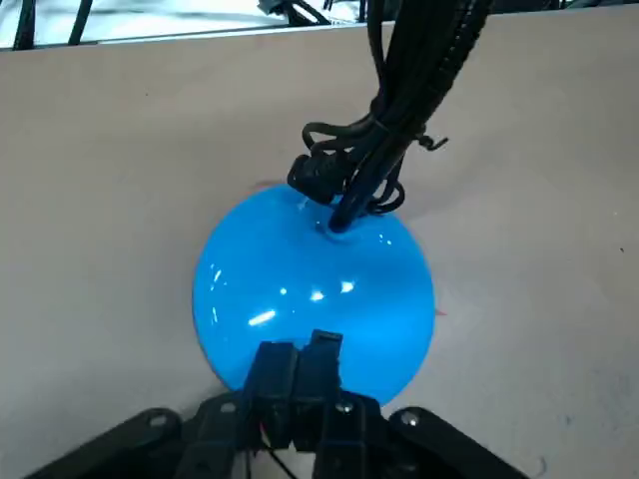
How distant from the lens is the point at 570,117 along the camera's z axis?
0.334m

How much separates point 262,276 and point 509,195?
196 mm

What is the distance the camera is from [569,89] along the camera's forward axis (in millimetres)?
347

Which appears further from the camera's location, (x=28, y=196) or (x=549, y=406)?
(x=549, y=406)

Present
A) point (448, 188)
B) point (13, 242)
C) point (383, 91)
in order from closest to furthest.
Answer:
point (383, 91) < point (13, 242) < point (448, 188)

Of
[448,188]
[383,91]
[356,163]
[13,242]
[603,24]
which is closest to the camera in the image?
[383,91]

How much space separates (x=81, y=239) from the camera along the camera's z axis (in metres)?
0.208

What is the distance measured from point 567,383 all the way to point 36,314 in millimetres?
308

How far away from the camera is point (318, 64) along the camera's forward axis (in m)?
0.289

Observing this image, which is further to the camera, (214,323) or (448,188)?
(448,188)

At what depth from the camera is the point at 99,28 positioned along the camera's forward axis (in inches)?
10.41

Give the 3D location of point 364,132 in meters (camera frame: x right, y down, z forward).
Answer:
(0.017, -0.044, 0.152)

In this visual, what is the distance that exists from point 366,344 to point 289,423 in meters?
0.107

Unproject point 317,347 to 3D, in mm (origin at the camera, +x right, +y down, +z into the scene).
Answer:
(-2, 38, 140)

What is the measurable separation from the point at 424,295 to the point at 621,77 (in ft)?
1.079

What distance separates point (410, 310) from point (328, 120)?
0.143 m

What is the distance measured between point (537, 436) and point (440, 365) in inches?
2.80

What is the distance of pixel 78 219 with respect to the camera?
8.32 inches

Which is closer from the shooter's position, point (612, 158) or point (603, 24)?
point (612, 158)

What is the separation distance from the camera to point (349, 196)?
18.7cm

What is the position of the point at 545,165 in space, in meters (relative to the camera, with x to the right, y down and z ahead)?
(0.178, -0.063, 0.307)

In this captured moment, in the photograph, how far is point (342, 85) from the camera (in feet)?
0.940

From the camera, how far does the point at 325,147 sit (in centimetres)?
18.0
